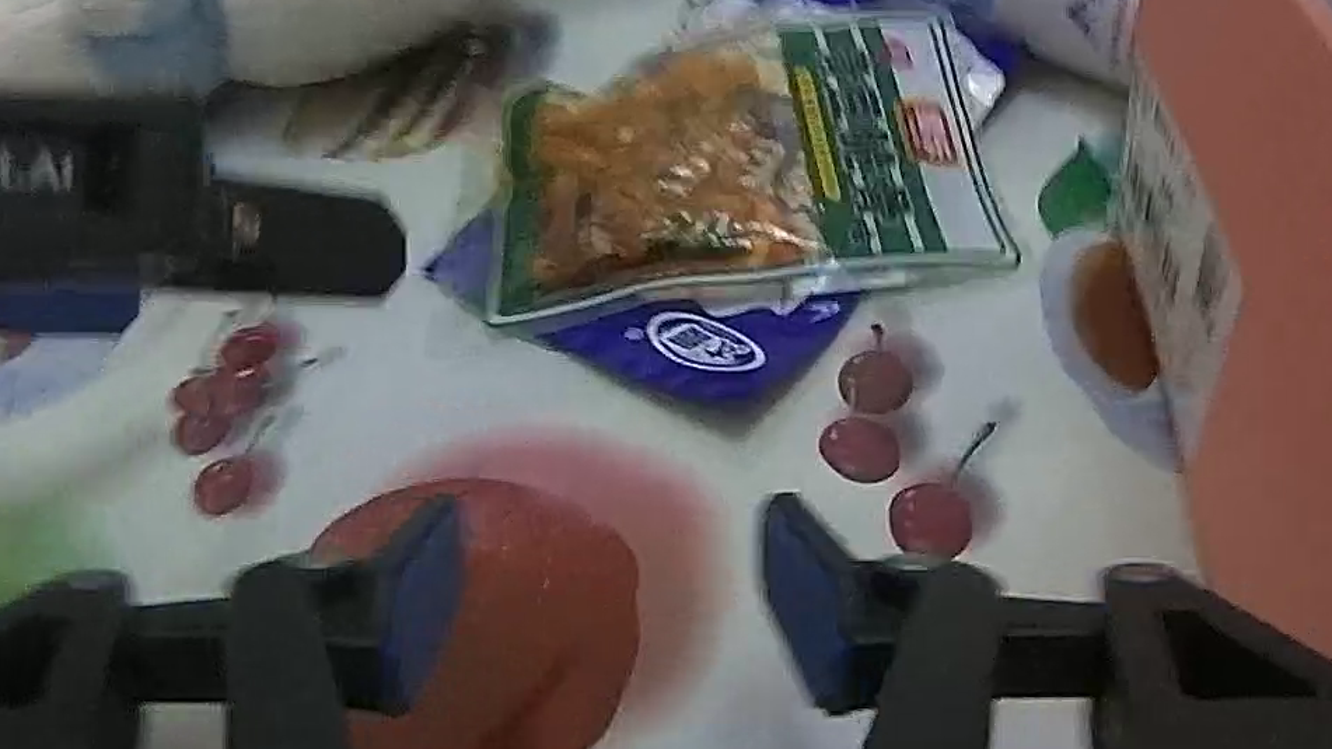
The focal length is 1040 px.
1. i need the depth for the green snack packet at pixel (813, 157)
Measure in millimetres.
285 millimetres
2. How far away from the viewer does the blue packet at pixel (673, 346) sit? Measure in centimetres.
25.9 centimetres
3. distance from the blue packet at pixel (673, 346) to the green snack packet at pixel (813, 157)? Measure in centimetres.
7.0 centimetres
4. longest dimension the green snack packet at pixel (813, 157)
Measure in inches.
5.5 inches
